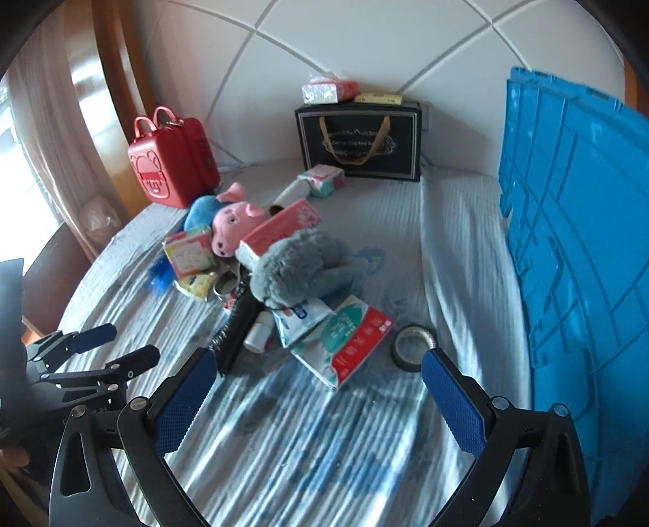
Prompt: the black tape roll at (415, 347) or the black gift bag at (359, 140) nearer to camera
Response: The black tape roll.

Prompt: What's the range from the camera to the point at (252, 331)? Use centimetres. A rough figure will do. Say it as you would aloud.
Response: Twenty-nine centimetres.

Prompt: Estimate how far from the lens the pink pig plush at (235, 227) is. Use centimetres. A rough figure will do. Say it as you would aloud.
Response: Thirty-seven centimetres.

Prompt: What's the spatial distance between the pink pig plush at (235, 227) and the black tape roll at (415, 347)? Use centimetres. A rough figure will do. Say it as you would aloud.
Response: Thirty-one centimetres.

